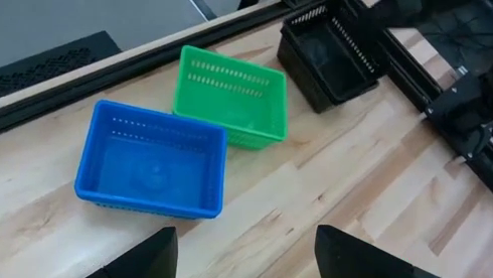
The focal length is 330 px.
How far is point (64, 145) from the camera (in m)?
0.410
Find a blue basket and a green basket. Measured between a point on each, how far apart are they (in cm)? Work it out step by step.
Blue basket: pixel (151, 165), depth ~ 42.0 cm
Green basket: pixel (229, 92), depth ~ 50.3 cm
Gap across the image ~ 15.8 cm
Depth gap = 50.3 - 42.0 = 8.3 cm
Straight-line distance = sqrt(gap across the image**2 + depth gap**2) = sqrt(15.8**2 + 8.3**2) = 17.8 cm
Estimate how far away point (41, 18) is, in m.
1.509
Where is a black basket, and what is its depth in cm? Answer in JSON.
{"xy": [332, 56], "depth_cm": 57.9}
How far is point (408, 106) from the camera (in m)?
0.645
